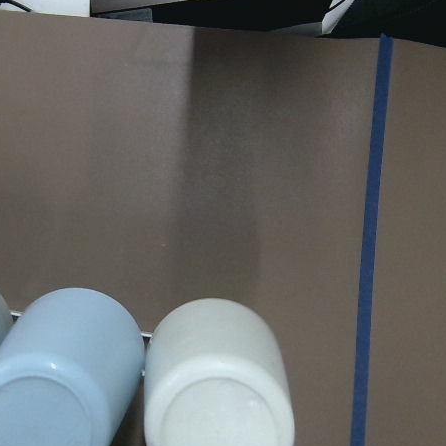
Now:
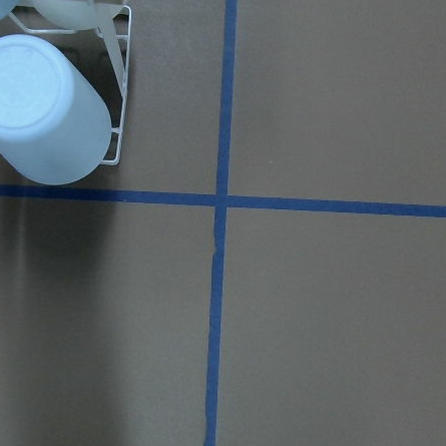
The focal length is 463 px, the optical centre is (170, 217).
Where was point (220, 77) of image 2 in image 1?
[346, 433]
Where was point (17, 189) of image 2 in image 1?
out of view
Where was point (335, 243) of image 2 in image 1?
out of view
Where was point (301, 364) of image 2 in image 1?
out of view
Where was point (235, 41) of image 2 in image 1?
[364, 388]
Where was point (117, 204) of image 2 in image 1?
out of view
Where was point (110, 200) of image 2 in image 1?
out of view
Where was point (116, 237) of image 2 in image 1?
out of view
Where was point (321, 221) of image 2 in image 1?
out of view
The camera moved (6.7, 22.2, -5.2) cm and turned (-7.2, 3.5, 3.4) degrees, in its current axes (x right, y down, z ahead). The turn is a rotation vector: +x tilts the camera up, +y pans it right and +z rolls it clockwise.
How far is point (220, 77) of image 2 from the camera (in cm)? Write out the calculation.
In image 1: (346, 433)
Lens distortion: small
Without the rotation = (346, 433) rotated by (7.2, -3.5, -3.4) degrees = (317, 353)
Shift in y = 353 − 77 = 276 px
Pixels from centre = 353 − 217 = 136 px
Depth = (focal length × move down − pixels from centre × move ahead) / shift = (463 × 22.2 − 136 × (-5.2)) / 276 = (10278.6 − (-707.2)) / 276 = 10985.8 / 276 = 39.8 cm
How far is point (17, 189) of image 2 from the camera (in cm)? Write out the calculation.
In image 1: out of view, so can't triangulate
Depth by eye ≈ 39.1 cm
